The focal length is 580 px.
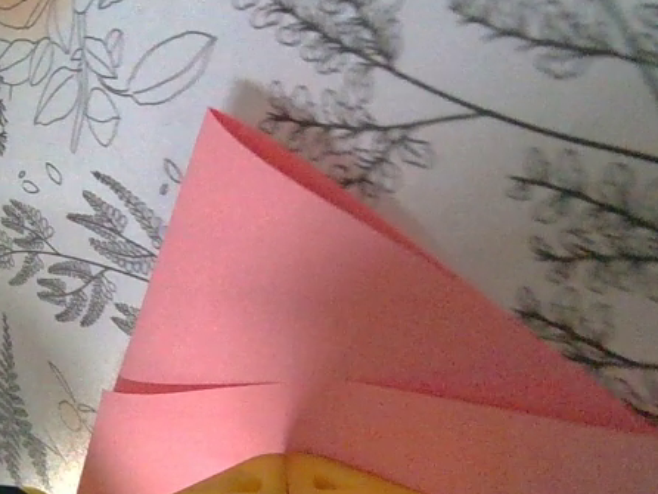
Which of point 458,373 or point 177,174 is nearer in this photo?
point 458,373

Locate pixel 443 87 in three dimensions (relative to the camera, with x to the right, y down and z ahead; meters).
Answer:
(0.013, -0.018, 0.065)

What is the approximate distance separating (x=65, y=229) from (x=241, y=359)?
0.050m

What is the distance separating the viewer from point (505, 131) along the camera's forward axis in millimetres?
63

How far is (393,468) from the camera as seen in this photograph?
0.078m

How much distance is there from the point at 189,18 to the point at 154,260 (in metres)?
0.041

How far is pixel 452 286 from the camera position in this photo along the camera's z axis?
2.72 inches

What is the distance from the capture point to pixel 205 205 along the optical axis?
0.283ft

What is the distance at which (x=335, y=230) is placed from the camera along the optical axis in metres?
0.075

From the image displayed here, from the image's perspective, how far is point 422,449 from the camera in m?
0.075

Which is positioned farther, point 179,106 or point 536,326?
point 179,106

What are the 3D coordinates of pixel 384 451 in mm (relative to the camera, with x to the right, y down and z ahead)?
(7, 28, 78)

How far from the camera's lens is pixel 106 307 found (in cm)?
11.1

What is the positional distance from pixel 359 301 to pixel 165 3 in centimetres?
5.2

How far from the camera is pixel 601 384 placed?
0.064 meters

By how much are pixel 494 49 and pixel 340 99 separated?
0.019 meters

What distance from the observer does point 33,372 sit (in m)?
0.135

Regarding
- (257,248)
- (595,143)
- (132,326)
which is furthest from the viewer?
(132,326)

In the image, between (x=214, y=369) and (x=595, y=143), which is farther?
(x=214, y=369)

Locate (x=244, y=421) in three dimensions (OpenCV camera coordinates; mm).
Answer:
(-14, 28, 92)

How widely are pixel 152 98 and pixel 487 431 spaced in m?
0.069

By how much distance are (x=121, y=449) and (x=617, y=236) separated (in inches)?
3.94

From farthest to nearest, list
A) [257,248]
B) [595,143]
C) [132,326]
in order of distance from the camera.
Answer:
[132,326]
[257,248]
[595,143]
